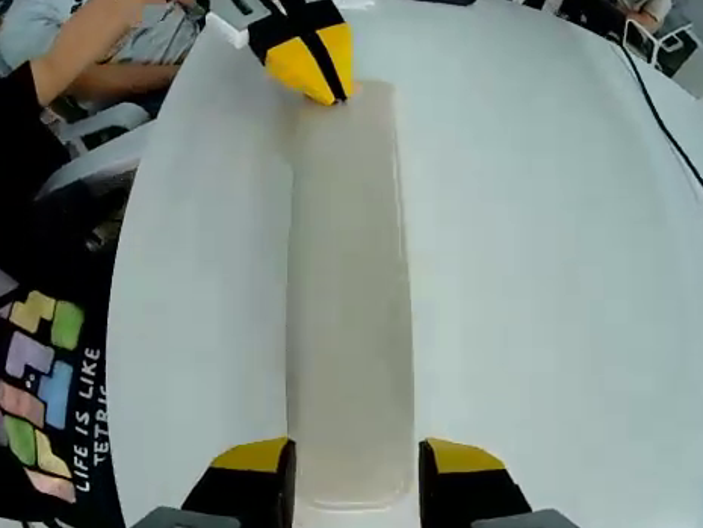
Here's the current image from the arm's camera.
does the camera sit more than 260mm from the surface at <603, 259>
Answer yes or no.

no

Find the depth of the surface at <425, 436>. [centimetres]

14.4

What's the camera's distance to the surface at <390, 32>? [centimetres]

25.0

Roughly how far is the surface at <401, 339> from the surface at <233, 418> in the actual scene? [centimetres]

10.1

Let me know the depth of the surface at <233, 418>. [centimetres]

14.8

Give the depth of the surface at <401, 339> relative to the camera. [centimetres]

12.6

